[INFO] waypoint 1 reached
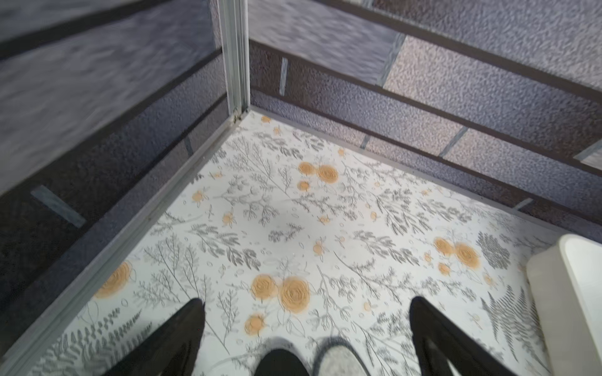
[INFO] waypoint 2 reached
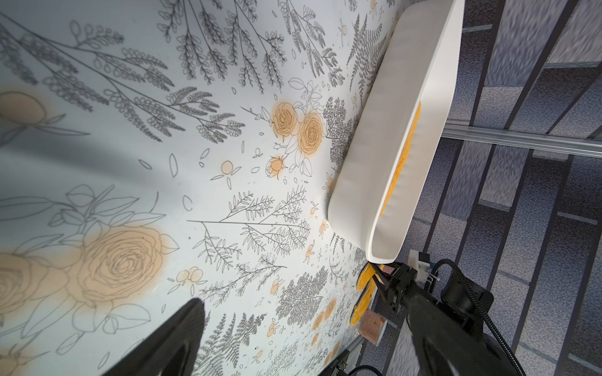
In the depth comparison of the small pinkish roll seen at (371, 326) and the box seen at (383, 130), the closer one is the box.
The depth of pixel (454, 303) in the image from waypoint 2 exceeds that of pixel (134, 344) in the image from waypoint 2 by 26.7 cm.
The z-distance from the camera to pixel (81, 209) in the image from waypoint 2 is 9.7 cm.
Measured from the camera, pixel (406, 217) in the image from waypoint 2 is 42.2 cm away.
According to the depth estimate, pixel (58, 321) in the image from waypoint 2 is 10.1 cm from the camera.
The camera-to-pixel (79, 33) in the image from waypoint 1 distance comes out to 18.8 cm.
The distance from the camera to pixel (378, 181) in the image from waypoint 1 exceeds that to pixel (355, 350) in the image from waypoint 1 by 15.6 cm.
